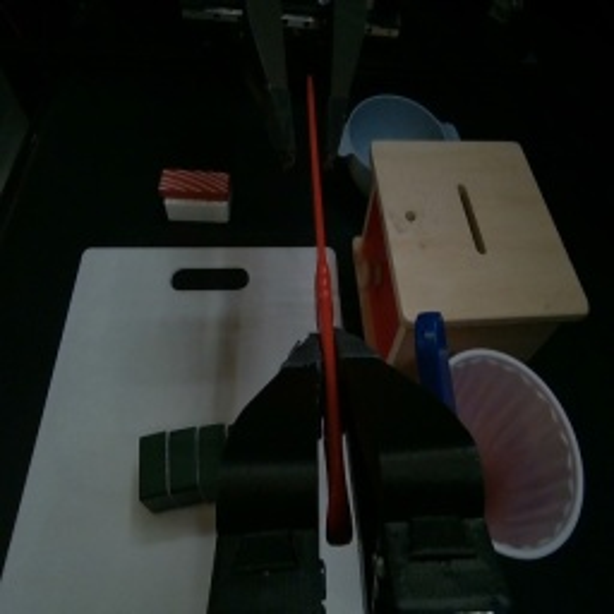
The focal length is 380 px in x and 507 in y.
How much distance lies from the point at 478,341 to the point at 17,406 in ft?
1.29

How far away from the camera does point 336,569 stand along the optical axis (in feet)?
0.96

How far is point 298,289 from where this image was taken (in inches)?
15.93

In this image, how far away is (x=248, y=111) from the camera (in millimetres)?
524

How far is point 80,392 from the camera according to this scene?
336 millimetres

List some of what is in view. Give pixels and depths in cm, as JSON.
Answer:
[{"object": "board", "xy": [121, 372], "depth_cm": 34.7}]

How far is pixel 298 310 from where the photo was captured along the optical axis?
1.291 feet

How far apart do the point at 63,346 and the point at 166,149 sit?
0.22m

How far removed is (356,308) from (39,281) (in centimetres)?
32.8

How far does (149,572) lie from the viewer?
0.930ft

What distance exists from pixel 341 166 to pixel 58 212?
1.112 feet

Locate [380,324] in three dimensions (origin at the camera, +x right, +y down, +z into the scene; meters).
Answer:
(0.065, 0.012, 0.343)

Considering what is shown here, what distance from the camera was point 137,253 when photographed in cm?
40.6

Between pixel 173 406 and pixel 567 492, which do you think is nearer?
pixel 567 492

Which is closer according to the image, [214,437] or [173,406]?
[214,437]

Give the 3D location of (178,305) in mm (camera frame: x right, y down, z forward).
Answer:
(-134, -2, 382)

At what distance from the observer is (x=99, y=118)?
492 mm

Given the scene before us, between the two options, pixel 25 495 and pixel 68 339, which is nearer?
pixel 25 495
